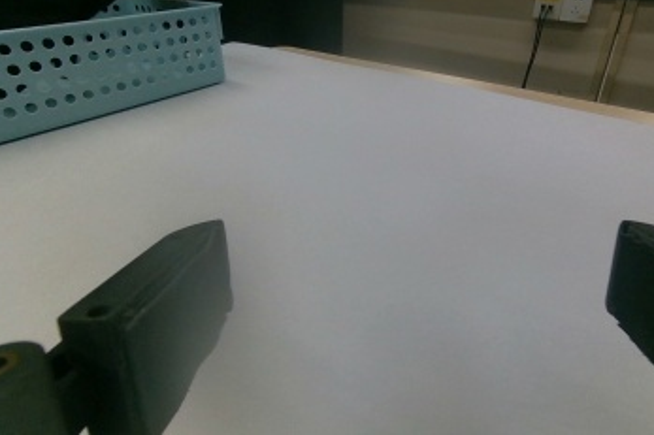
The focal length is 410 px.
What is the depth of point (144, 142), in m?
0.34
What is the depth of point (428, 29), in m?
1.53
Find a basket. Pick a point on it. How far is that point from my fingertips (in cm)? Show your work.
Where the fingertips would meet: at (414, 232), depth ≈ 11.2 cm
Basket: at (76, 72), depth ≈ 35.8 cm
Forward = object depth − fingertip depth = 35.8 − 11.2 = 24.6 cm
Right of the fingertips ≈ -27.8 cm
Down from the fingertips ≈ -12.7 cm
Straight-line distance = √(forward² + right² + down²) = √(24.6² + (-27.8)² + (-12.7)²) = 39.2 cm
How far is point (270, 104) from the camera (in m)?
0.42
